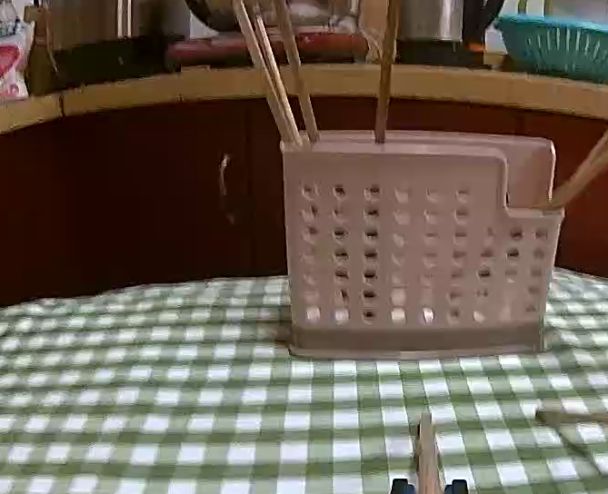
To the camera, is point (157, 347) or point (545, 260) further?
point (157, 347)

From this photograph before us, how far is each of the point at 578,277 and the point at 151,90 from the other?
643 millimetres

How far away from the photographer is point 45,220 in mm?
886

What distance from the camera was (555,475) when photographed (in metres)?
0.252

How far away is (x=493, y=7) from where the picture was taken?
0.792 m

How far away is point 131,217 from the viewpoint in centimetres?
90.5

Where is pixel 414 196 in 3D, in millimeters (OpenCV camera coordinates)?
(66, -31, 337)

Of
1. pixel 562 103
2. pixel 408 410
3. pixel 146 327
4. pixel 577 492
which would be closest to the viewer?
pixel 577 492

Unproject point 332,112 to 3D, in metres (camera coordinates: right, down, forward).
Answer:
(0.032, -0.179, 0.731)

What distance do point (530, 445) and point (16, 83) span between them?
116.0 cm

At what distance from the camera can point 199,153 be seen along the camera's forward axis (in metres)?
0.824

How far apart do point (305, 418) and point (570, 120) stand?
51.6 cm

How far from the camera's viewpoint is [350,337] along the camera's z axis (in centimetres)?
37.6

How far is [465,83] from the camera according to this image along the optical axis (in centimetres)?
64.8

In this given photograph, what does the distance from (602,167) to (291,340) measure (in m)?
0.245

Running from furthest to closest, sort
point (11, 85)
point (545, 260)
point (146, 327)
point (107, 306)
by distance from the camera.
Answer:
point (11, 85) → point (107, 306) → point (146, 327) → point (545, 260)

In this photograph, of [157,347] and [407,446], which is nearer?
[407,446]

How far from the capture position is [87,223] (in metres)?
0.944

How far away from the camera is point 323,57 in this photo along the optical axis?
902 mm

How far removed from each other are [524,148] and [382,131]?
0.118 m

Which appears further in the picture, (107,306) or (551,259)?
(107,306)

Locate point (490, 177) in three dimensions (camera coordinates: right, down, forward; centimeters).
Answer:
(11.2, -4.5, 33.0)

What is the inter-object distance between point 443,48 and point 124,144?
0.518 m
